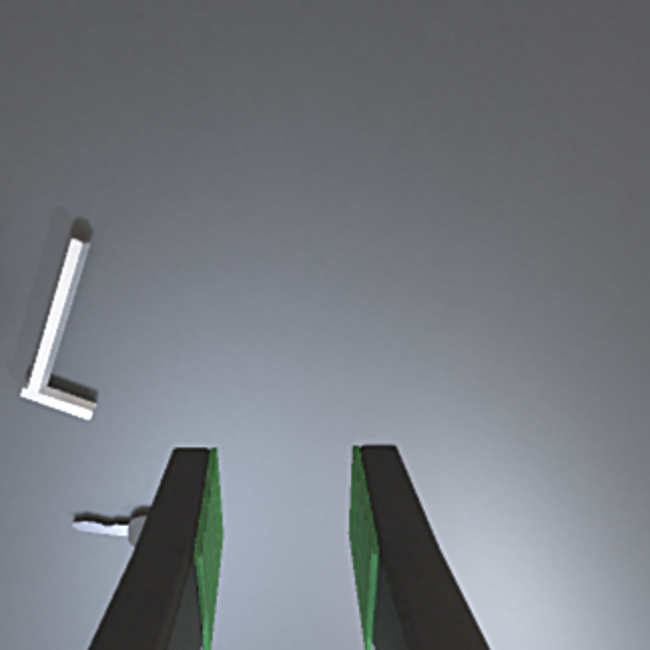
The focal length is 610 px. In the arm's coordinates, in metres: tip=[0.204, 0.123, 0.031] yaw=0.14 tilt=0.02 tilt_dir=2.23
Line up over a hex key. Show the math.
Hex key: pixel (55, 334)
Spot straight below the gripper: (286, 271)
Error right in the image: about -0.082 m
Error up in the image: about -0.020 m
Image right, in the arm's axes = (cos(yaw), sin(yaw)) = (cos(0.14), sin(0.14)) = (0.990, 0.140)
Image up, in the arm's axes = (-sin(yaw), cos(yaw)) = (-0.140, 0.990)
Move = error right * image right + error up * image up = -0.082 * (0.990, 0.140) + (-0.020) * (-0.140, 0.990) = (-0.078, -0.031) m
Target = tip + move = (0.204, 0.123) + (-0.078, -0.031) = (0.126, 0.092) m
Distance to move = sqrt((-0.078)^2 + (-0.031)^2) = 0.084 m
Lined up before the move (within 0.02 m)? 0.084 >= 0.02, so no
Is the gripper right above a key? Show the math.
Key: pixel (115, 526)
Spot straight below the gripper: (286, 271)
Error right in the image: about -0.072 m
Error up in the image: about -0.111 m
Image right, in the arm's axes = (cos(yaw), sin(yaw)) = (cos(0.14), sin(0.14)) = (0.990, 0.140)
Image up, in the arm's axes = (-sin(yaw), cos(yaw)) = (-0.140, 0.990)
Move = error right * image right + error up * image up = -0.072 * (0.990, 0.140) + (-0.111) * (-0.140, 0.990) = (-0.056, -0.120) m
Target = tip + move = (0.204, 0.123) + (-0.056, -0.120) = (0.148, 0.003) m
Distance to move = sqrt((-0.056)^2 + (-0.120)^2) = 0.132 m
Lined up (within 0.02 m)? 0.132 >= 0.02, so no
